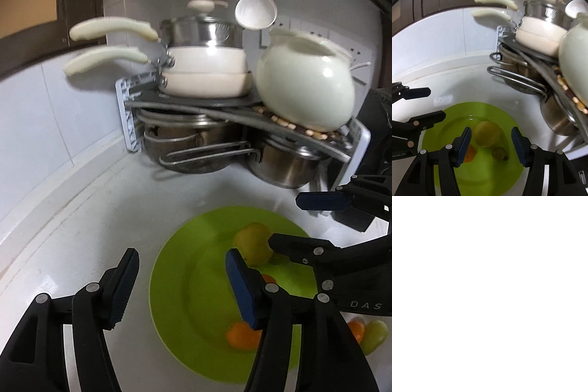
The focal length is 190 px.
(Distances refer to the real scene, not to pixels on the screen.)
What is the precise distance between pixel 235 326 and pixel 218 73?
0.313 metres

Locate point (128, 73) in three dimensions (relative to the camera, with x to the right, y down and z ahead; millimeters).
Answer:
(-132, -253, 300)

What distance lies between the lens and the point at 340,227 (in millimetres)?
256

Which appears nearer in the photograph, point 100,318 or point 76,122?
point 100,318

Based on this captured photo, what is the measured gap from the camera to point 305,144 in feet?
0.682

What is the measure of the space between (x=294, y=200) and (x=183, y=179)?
20.4cm

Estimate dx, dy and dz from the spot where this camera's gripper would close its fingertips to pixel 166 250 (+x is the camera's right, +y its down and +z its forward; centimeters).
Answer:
(-2.4, 2.3, 7.8)

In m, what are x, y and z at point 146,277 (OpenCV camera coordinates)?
(-0.058, 0.097, 0.201)

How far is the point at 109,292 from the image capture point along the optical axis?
0.233ft

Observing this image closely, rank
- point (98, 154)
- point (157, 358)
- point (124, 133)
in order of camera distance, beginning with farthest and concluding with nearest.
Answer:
point (124, 133)
point (98, 154)
point (157, 358)

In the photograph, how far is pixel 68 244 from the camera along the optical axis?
22.2 cm

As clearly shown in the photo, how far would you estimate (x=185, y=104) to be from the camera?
0.818 ft

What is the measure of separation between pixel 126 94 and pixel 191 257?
0.974 feet

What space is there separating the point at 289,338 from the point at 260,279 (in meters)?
0.040

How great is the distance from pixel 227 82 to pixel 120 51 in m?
0.168

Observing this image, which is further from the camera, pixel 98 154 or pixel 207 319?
pixel 98 154

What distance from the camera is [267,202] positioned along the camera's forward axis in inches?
11.60

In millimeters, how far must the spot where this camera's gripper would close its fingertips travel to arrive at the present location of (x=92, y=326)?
86

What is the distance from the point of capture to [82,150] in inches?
11.42

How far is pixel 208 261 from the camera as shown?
0.701 feet

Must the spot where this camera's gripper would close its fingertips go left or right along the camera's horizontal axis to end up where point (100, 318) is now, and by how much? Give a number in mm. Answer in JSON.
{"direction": "left", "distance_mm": 30}

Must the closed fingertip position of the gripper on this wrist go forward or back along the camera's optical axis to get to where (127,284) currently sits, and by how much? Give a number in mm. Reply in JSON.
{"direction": "back", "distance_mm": 40}

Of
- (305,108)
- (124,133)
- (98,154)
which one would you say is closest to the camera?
(305,108)

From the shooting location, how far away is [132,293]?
0.185m

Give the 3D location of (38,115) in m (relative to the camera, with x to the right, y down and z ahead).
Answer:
(-0.232, -0.127, 0.183)

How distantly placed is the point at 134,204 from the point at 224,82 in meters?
0.235
